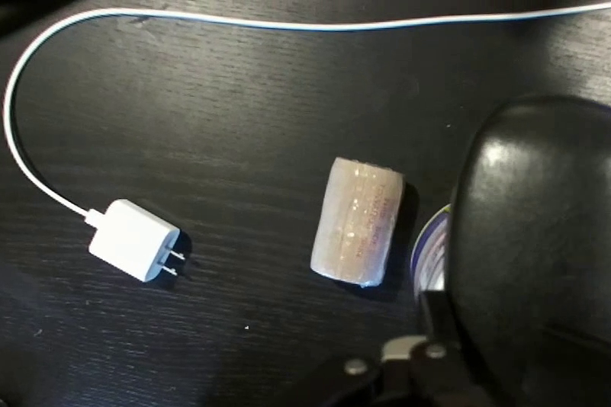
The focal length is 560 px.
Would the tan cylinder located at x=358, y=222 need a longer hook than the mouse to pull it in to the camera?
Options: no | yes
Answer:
yes
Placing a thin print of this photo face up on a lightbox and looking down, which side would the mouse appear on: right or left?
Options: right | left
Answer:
right
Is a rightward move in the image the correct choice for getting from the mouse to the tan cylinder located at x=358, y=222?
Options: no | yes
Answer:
no
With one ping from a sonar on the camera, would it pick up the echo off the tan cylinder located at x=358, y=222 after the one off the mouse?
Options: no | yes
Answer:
yes
